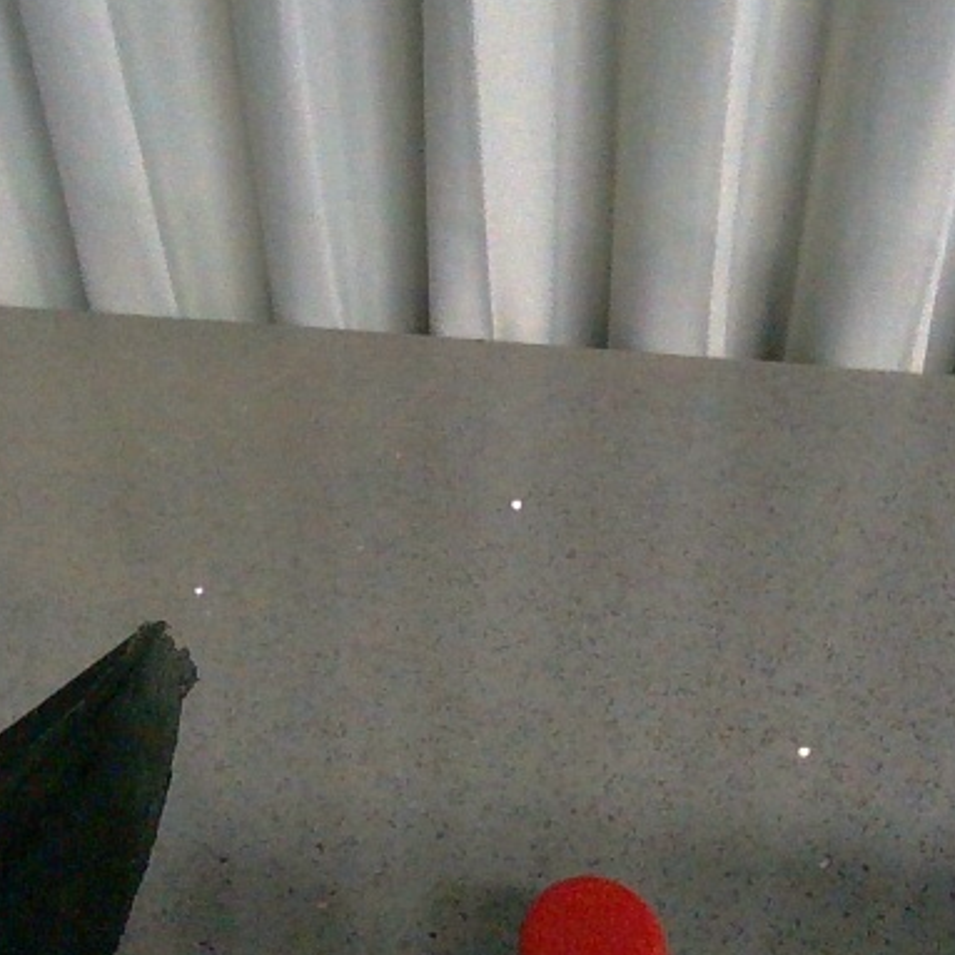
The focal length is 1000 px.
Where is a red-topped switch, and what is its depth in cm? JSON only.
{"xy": [592, 943], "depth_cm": 23.0}
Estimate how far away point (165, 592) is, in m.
0.489
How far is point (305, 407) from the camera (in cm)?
65.3
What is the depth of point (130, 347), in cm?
74.3
